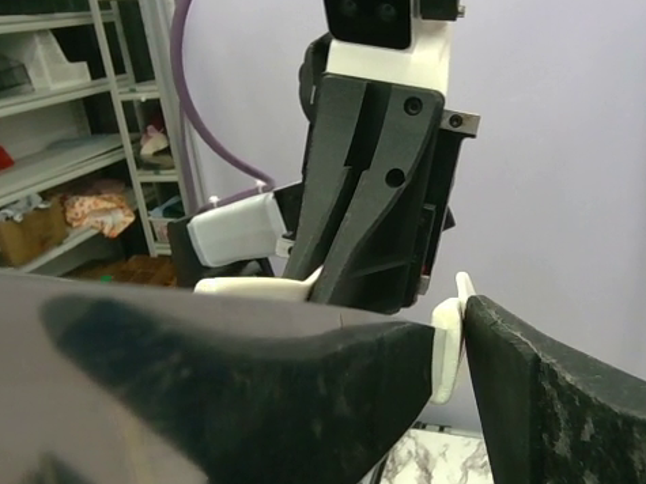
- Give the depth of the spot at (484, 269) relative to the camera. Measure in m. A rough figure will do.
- The estimated depth of the spot at (484, 269) from the camera is 0.76m.
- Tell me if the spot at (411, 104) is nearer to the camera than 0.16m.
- no
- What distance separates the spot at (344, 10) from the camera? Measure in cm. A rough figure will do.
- Measured from the camera, the spot at (344, 10) is 24cm away.
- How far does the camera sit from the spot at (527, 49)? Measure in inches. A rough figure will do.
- The depth of the spot at (527, 49) is 25in.
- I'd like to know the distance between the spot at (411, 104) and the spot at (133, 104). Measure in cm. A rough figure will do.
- Between the spot at (411, 104) and the spot at (133, 104), the distance is 262cm.
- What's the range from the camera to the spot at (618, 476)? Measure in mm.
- Relative to the camera, the spot at (618, 476) sits at a depth of 68mm.
